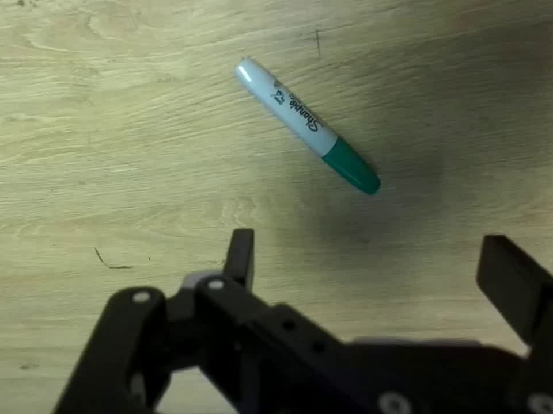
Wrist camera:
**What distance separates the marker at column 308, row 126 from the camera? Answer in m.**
Estimated at 0.299 m.

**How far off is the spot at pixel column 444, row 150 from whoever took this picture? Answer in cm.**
31.5 cm or so.

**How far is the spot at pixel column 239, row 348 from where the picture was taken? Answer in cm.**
Somewhere near 9.8 cm.

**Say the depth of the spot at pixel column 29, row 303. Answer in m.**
Estimated at 0.463 m.

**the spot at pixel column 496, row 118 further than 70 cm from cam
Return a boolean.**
false

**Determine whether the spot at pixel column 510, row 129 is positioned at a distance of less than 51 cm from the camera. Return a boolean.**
true

